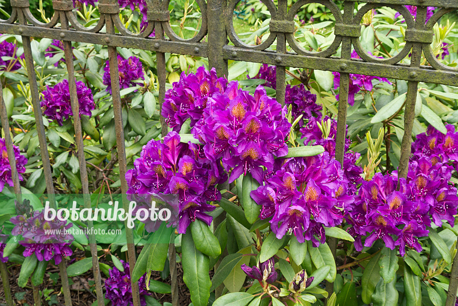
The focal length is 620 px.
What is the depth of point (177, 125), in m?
1.213
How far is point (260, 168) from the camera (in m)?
1.093
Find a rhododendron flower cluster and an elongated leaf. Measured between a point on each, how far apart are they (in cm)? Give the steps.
Rhododendron flower cluster: pixel (177, 179), depth ≈ 107.1 cm
Elongated leaf: pixel (248, 199), depth ≈ 108.6 cm
Gap across the image ≈ 12.7 cm
Depth gap = 108.6 - 107.1 = 1.5 cm
Total distance = √(gap across the image² + depth gap²) = √(12.7² + 1.5²) = 12.8 cm
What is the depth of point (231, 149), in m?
1.071
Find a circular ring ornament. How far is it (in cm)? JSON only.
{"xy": [365, 53], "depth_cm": 109.7}
